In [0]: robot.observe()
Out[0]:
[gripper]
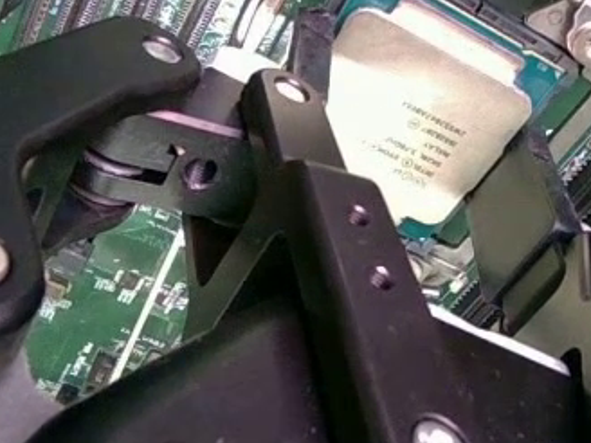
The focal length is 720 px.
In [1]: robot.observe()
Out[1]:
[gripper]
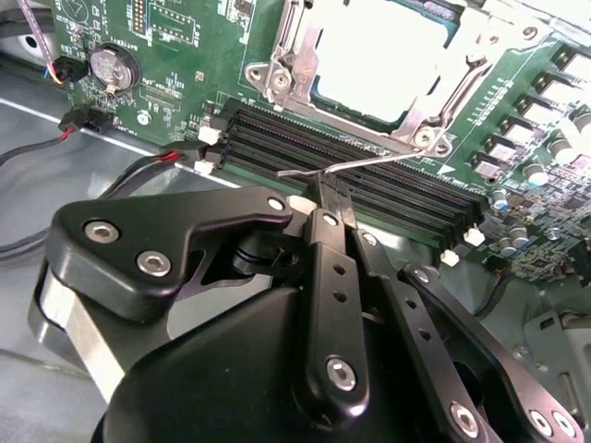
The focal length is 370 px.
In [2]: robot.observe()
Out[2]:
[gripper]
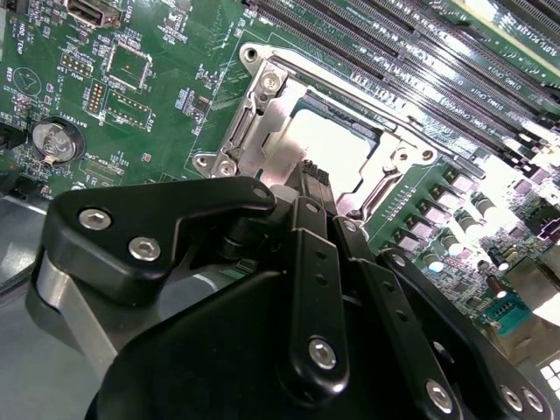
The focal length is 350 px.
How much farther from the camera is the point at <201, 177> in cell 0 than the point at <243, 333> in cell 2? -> 3.9 cm.
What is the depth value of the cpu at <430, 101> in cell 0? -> Around 14.1 cm.
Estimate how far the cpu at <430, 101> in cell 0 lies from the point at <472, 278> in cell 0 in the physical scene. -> Around 5.7 cm.
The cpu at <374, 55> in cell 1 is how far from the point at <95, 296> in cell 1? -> Around 12.7 cm.
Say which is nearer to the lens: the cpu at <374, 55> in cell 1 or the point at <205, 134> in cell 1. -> The cpu at <374, 55> in cell 1.
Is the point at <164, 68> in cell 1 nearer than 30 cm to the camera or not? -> Yes.
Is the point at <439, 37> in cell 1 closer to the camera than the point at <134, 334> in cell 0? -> Yes.
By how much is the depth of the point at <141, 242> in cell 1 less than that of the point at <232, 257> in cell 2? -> 3.4 cm.
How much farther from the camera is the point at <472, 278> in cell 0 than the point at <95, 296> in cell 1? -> 10.8 cm.
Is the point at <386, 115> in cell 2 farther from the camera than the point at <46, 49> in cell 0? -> Yes.
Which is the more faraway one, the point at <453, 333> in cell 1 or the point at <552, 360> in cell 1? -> The point at <552, 360> in cell 1.
